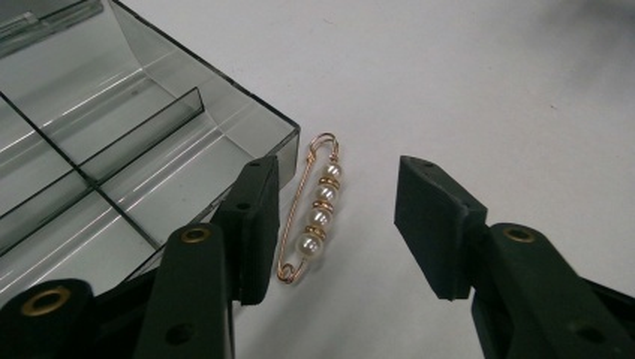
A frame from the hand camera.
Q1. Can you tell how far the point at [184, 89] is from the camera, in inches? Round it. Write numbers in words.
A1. Six inches

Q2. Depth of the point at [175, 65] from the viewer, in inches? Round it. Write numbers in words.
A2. Six inches

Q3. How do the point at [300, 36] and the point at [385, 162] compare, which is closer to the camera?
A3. The point at [385, 162]

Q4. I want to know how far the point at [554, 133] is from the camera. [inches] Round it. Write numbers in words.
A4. Seven inches

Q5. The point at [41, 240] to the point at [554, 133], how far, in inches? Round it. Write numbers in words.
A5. Ten inches

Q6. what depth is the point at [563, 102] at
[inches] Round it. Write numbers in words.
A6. Eight inches

